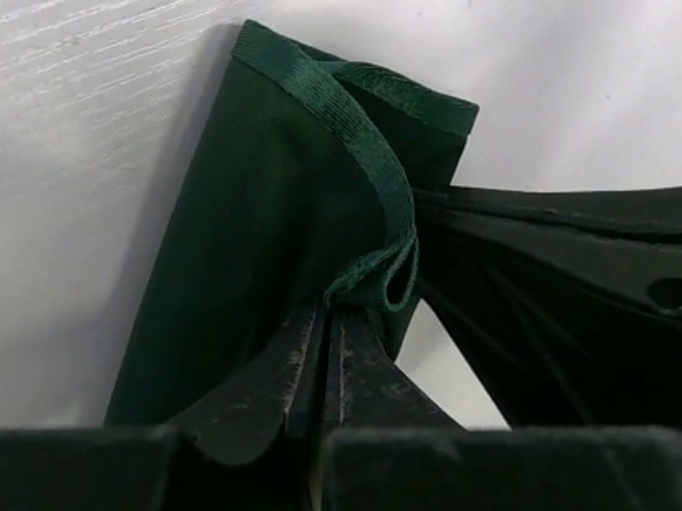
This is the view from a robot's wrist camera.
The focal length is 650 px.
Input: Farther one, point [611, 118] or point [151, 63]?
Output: Point [611, 118].
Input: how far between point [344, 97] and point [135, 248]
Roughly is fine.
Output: 0.06 m.
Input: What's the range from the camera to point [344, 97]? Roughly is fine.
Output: 0.14 m.
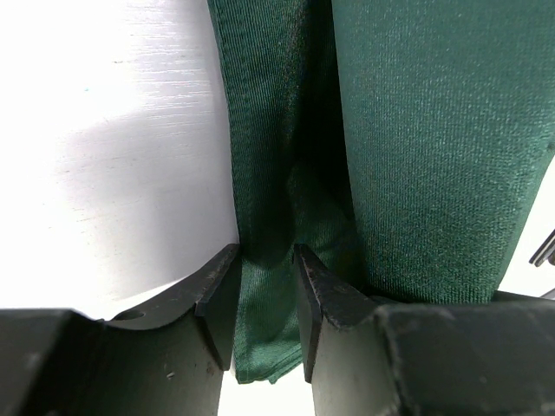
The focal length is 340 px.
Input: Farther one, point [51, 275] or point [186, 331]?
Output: Point [51, 275].
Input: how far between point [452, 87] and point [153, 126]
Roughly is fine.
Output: 0.09 m.
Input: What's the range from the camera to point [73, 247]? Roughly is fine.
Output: 0.11 m.
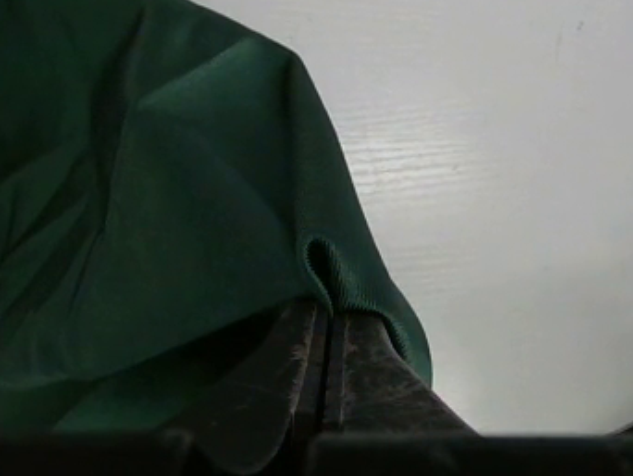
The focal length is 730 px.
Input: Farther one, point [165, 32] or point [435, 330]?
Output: Point [435, 330].
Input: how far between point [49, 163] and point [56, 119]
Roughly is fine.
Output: 0.02 m.
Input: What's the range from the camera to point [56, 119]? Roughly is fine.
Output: 0.30 m.
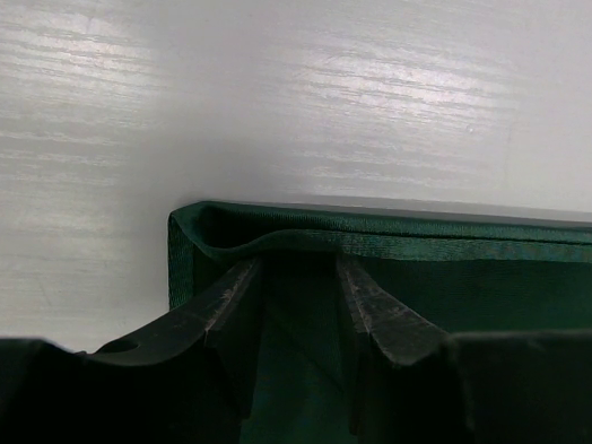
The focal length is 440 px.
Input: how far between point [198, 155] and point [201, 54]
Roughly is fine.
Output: 0.03 m.
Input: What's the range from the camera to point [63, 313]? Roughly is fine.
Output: 0.15 m.
